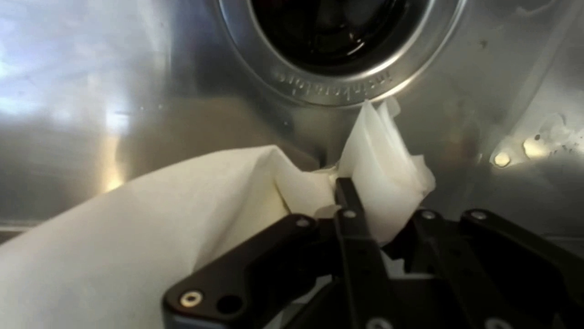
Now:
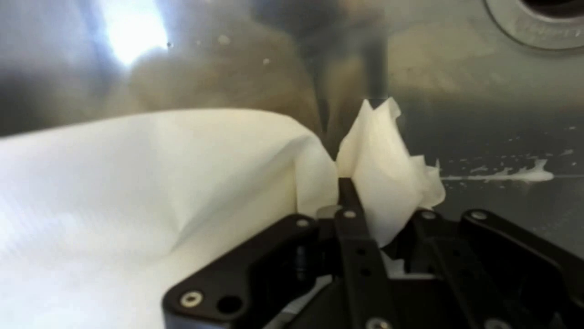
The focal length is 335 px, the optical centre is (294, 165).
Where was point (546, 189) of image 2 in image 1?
hidden
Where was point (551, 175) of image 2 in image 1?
hidden
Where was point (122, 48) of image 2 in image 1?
out of view
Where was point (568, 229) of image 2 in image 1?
hidden
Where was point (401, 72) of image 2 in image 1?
[156, 107]
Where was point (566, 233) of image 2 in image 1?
hidden
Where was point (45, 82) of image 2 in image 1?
out of view
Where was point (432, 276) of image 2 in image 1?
on the gripper
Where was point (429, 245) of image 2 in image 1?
on the gripper
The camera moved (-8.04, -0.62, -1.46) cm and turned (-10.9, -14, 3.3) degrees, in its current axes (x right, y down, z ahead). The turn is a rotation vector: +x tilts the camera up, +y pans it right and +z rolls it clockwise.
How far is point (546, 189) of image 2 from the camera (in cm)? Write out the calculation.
In image 1: hidden, so can't triangulate
Depth ≈ 21.7 cm
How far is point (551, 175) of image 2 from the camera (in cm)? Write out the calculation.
In image 1: hidden, so can't triangulate
Depth ≈ 21.5 cm
